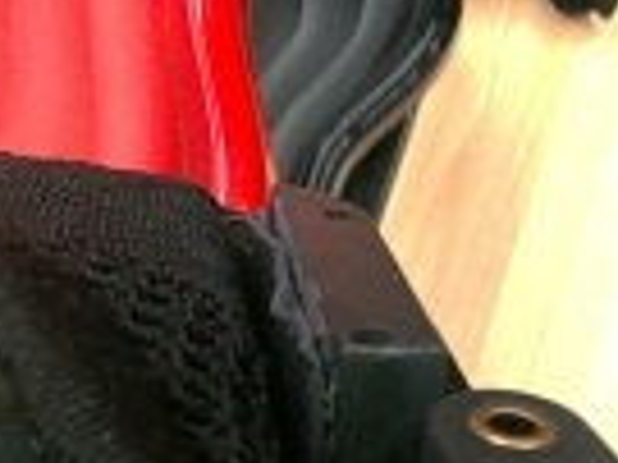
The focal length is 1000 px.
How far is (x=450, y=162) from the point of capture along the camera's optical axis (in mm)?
539

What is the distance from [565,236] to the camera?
0.524 m

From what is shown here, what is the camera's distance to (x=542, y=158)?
0.535 metres

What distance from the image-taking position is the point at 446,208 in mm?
534

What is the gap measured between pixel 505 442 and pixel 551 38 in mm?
493

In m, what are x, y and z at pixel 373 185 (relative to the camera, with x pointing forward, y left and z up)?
(0.536, -0.031, 0.023)

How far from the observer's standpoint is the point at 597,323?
51.3 cm

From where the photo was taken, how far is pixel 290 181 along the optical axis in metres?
0.436

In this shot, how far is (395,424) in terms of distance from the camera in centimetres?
8.8

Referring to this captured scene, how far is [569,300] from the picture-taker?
517mm

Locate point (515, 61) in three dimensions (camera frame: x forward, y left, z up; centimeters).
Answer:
(54.8, -10.5, 8.8)

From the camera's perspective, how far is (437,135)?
54.4 centimetres

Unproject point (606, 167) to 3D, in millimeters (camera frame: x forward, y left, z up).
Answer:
(529, -147, 31)
